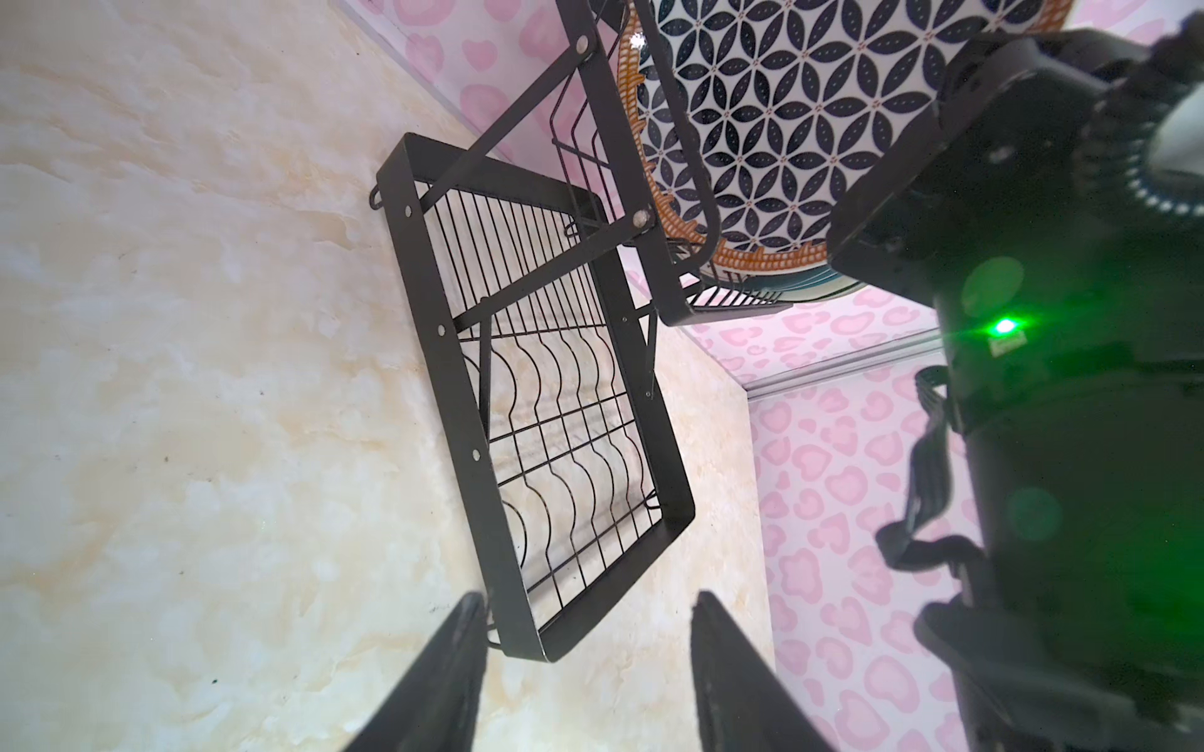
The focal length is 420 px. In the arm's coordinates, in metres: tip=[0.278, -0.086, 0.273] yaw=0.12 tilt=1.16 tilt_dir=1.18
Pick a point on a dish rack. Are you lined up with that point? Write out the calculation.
Dish rack: at (458, 391)
Going straight down, the gripper lands at: (258, 604)
Error right in the image ≈ 0.074 m
Error up in the image ≈ 0.136 m
Image right, in the arm's axes = (cos(yaw), sin(yaw)) = (cos(0.12), sin(0.12)) = (0.993, 0.120)
Image up, in the arm's axes = (-sin(yaw), cos(yaw)) = (-0.120, 0.993)
Move = error right × image right + error up × image up = 0.074 × (0.993, 0.120) + 0.136 × (-0.120, 0.993) = (0.057, 0.144) m
New position = tip + move = (0.278, -0.086) + (0.057, 0.144) = (0.335, 0.058) m
Length of the move = √(0.057² + 0.144²) = 0.155 m
Lined up (within 0.02 m)? 0.155 ≥ 0.02, so no
